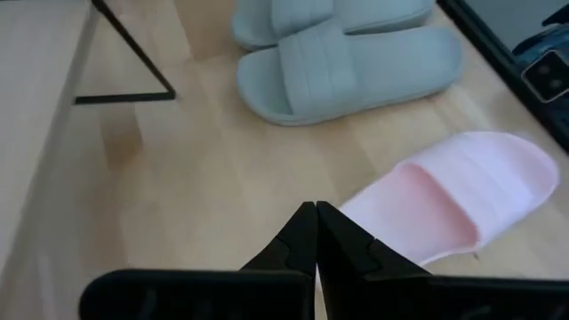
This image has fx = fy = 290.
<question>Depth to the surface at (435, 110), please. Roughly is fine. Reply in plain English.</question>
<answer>Around 33 cm.</answer>
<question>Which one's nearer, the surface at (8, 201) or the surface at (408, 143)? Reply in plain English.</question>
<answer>The surface at (8, 201) is the nearer one.</answer>
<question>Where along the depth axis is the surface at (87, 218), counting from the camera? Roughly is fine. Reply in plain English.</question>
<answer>Close to 32 cm.</answer>
